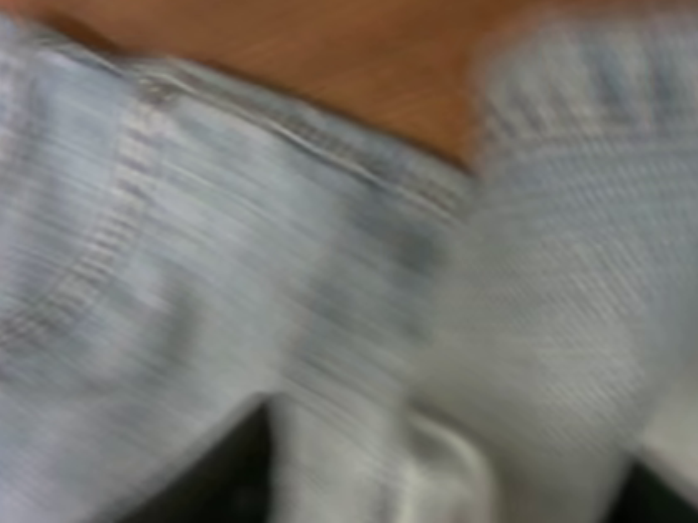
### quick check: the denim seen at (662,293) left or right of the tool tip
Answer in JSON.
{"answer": "right"}

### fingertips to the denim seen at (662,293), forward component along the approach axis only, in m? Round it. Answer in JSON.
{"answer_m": 0.04}

